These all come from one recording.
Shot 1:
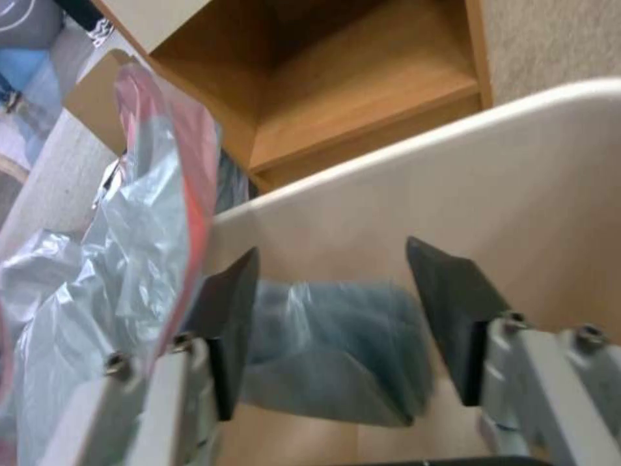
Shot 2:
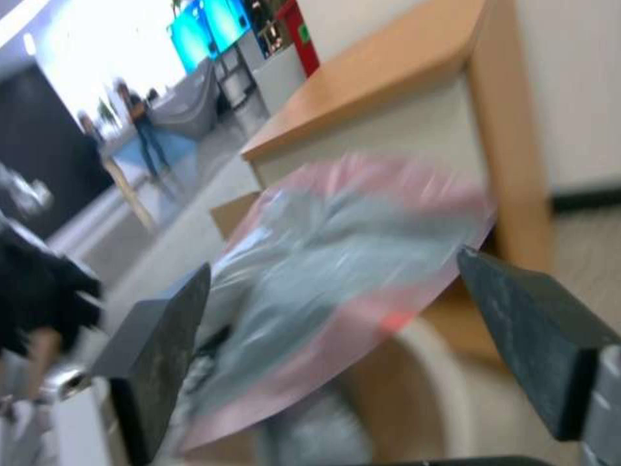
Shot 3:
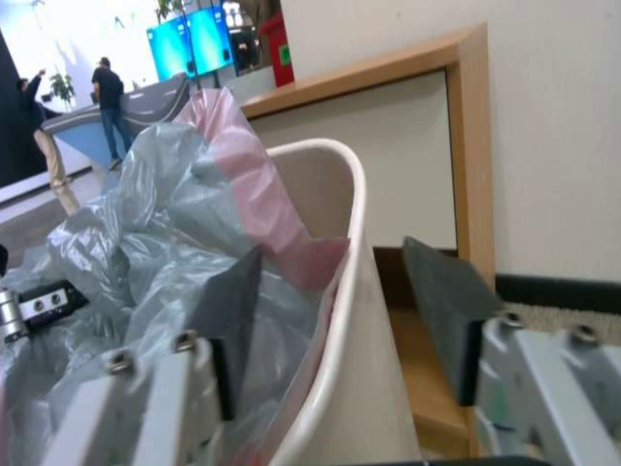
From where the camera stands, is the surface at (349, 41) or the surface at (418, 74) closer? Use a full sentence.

Of the surface at (349, 41) and the surface at (418, 74), the camera is closer to the surface at (418, 74).

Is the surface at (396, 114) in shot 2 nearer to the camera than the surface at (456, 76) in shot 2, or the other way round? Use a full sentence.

Between the surface at (396, 114) in shot 2 and the surface at (456, 76) in shot 2, the nearer to the camera turns out to be the surface at (456, 76) in shot 2.

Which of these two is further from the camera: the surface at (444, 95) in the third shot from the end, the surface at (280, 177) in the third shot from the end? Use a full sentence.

Of the two, the surface at (444, 95) in the third shot from the end and the surface at (280, 177) in the third shot from the end, the farther is the surface at (280, 177) in the third shot from the end.

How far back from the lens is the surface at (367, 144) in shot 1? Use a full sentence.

The surface at (367, 144) in shot 1 sits 20.1 in from the camera.

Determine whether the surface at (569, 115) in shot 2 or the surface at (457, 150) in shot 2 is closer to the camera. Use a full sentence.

Of the two, the surface at (569, 115) in shot 2 and the surface at (457, 150) in shot 2, the one nearest the camera is the surface at (457, 150) in shot 2.

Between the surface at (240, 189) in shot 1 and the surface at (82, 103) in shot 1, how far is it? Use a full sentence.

In the real scene, the surface at (82, 103) in shot 1 and the surface at (240, 189) in shot 1 are separated by 30.3 in, point to point.

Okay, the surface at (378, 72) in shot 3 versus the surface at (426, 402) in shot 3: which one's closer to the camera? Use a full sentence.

Of the surface at (426, 402) in shot 3 and the surface at (378, 72) in shot 3, the one nearer the lens is the surface at (378, 72) in shot 3.

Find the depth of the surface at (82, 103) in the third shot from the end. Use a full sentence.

The camera is separated from the surface at (82, 103) in the third shot from the end by 39.2 in.

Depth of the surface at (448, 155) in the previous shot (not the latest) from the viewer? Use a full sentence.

The distance between the camera and the surface at (448, 155) in the previous shot (not the latest) comes out to 16.3 in.

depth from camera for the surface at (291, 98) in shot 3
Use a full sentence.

From where the picture was taken, the surface at (291, 98) in shot 3 is about 15.8 in away.

